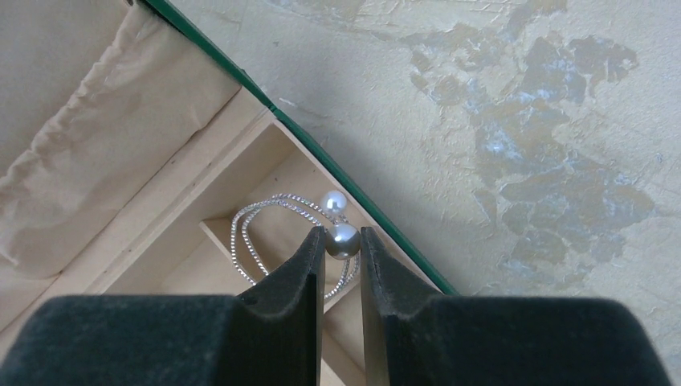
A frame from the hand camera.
Q: Guess how far the surface at (233, 55) is from the lens. Report lengths in centimetres. Round it.
A: 23
Q: Find which of the surface at (278, 274) and the surface at (125, 207) lies farther from the camera.
A: surface at (125, 207)
Q: Give me the range from the camera to the surface at (504, 138). Report lengths in centimetres. Round it.
A: 20
Q: What's the distance from my viewpoint to the surface at (559, 220)? Report lengths in centimetres. Round it.
A: 20
